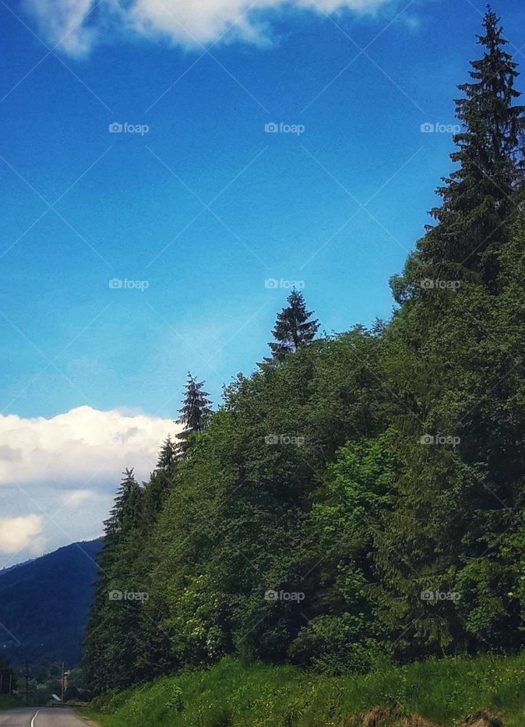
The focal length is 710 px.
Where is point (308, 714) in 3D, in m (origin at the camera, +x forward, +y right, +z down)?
(21.79, 1.45, 10.96)

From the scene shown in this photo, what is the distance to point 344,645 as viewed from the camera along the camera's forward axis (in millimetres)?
26679

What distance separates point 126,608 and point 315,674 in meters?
29.7

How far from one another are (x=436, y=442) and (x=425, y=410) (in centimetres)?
281

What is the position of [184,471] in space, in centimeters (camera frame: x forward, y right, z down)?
(5009, -550, 771)

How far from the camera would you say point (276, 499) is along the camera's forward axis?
33166 millimetres

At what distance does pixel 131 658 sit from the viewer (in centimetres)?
5245

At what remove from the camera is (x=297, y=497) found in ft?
111

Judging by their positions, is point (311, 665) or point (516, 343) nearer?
point (516, 343)

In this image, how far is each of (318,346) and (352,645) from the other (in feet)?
57.2

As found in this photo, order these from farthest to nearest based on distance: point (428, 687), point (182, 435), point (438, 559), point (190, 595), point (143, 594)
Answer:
1. point (182, 435)
2. point (143, 594)
3. point (190, 595)
4. point (438, 559)
5. point (428, 687)

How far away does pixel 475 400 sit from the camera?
21.2m

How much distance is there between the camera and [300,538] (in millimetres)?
31175

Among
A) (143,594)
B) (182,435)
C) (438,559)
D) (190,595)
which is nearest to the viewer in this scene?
(438,559)

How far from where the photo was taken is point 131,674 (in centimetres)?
5295

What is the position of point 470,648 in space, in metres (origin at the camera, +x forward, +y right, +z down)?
(22.56, 6.67, 9.18)

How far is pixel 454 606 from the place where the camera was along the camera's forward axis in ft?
72.4

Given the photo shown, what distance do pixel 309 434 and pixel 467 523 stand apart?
489 inches

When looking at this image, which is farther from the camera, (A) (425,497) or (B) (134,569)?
(B) (134,569)

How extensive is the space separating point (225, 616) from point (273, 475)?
29.5 ft

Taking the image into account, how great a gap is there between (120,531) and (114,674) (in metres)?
18.9

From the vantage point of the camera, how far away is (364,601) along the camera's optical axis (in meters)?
27.4

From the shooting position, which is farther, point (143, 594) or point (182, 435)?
point (182, 435)
